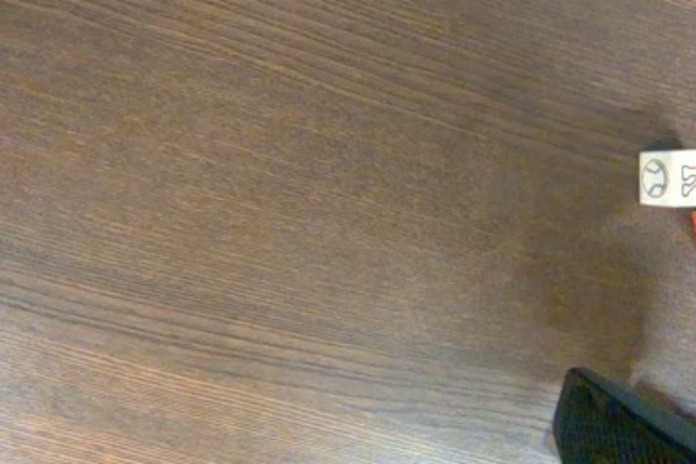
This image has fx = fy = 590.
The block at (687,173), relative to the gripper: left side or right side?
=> Right
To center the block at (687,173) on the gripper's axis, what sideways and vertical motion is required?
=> 22.4 cm right / 5.5 cm down
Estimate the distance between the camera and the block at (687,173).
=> 31.3 cm
